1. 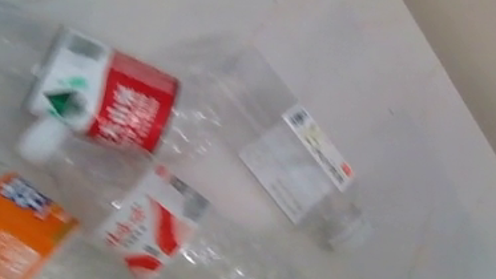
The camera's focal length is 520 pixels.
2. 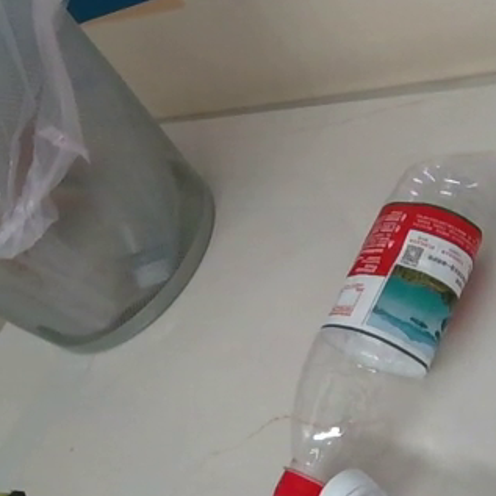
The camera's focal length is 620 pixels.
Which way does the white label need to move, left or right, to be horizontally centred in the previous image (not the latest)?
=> Right
